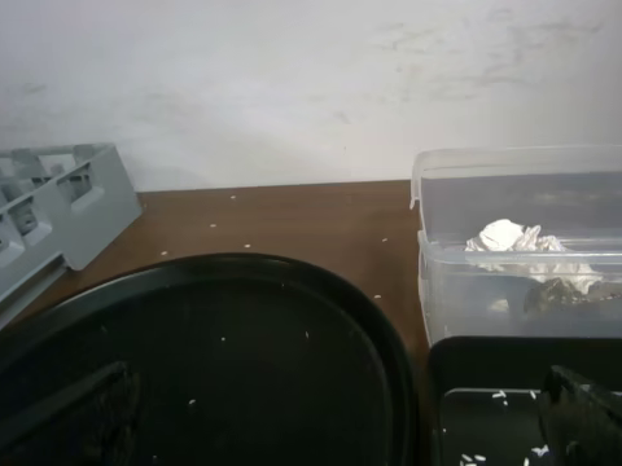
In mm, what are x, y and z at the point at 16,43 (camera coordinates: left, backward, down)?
(411, -608, -265)

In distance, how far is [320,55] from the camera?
549 mm

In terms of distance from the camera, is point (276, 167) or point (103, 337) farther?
point (276, 167)

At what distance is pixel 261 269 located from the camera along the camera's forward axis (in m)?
0.428

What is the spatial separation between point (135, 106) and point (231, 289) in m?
0.362

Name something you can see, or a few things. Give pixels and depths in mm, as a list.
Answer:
- tub (574, 259): 238 mm

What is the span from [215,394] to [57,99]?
0.548 metres

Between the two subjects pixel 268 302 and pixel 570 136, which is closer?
pixel 268 302

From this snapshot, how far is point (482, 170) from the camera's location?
39.5 cm

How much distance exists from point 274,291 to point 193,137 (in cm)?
33.6

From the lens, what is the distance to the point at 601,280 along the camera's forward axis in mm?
246

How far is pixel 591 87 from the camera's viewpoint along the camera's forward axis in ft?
1.678

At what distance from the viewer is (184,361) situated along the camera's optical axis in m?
0.343

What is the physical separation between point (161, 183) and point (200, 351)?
0.406 m

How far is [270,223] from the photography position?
1.797ft

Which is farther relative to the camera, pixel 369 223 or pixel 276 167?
pixel 276 167

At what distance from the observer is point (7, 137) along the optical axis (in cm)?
68.8

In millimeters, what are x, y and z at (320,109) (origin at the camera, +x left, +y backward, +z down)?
(-14, -584, -172)
